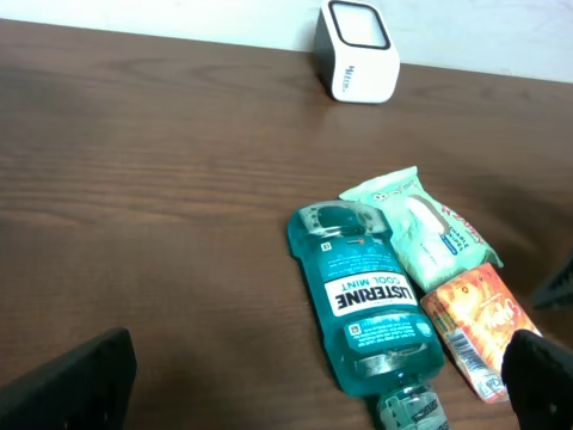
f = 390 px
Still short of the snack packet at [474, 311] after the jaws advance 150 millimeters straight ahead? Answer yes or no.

no

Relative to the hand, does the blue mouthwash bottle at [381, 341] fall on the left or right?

right

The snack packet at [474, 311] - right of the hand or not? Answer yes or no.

yes

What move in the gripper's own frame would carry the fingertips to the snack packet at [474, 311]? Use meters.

0.098 meters to the right / 0.085 meters down / 0.118 meters forward

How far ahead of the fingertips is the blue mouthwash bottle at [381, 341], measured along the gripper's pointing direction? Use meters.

0.089 meters

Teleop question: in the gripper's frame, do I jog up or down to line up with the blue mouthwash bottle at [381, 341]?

down

